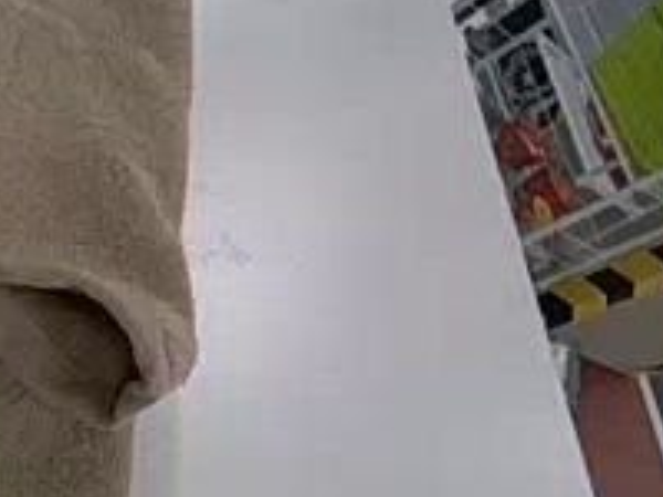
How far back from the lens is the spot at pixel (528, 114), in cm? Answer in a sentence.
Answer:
The z-distance from the camera to the spot at pixel (528, 114) is 230.4 centimetres.
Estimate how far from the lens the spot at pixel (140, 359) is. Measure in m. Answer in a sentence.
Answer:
In camera coordinates, the spot at pixel (140, 359) has a depth of 0.226 metres.
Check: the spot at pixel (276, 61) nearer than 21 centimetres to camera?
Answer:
Nope.
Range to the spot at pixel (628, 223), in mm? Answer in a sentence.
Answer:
The estimated depth of the spot at pixel (628, 223) from the camera is 2064 millimetres.
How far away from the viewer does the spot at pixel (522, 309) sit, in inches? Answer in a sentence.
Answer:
The range from the camera to the spot at pixel (522, 309) is 21.1 inches.
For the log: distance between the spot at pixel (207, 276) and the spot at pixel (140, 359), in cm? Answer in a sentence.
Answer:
The segment joining the spot at pixel (207, 276) and the spot at pixel (140, 359) has a length of 9.5 centimetres.
